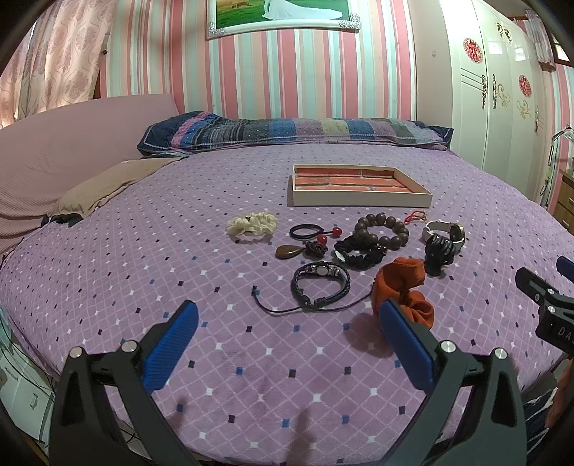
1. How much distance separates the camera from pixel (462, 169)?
80.1 cm.
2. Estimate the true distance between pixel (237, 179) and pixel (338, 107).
Best guess: 148.6 cm.
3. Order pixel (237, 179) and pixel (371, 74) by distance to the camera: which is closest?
pixel (237, 179)
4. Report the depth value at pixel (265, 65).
That's 148.3 cm.
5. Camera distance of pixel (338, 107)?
Depth: 165.3 cm.
